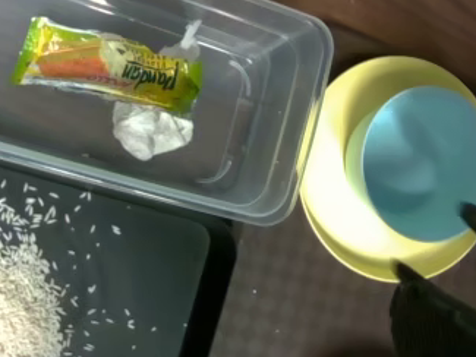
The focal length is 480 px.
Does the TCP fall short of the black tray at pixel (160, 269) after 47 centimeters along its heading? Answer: no
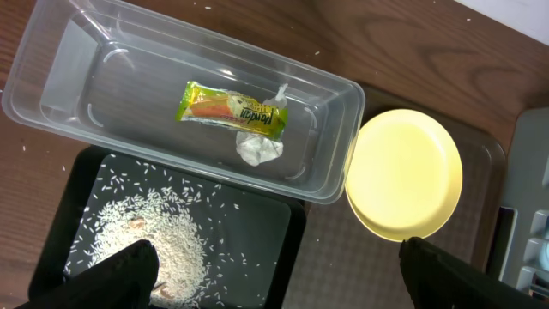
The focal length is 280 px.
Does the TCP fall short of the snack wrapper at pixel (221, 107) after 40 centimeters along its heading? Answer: no
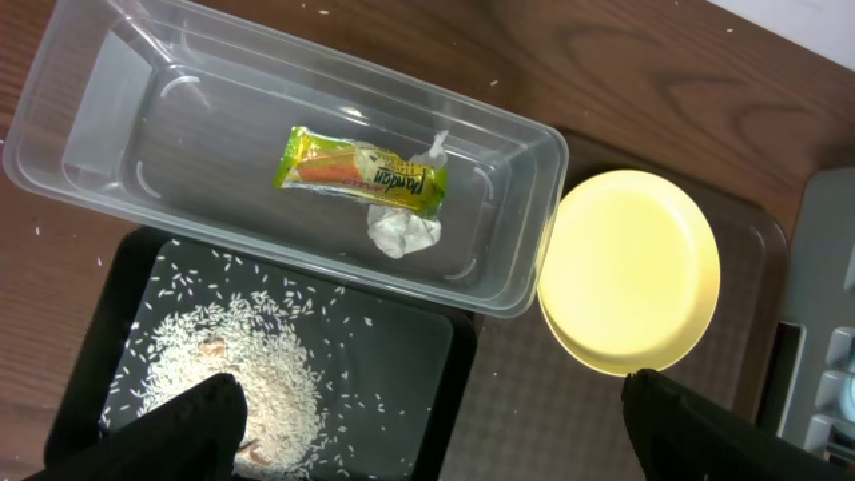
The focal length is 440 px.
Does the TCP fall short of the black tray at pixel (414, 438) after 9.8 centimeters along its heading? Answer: yes
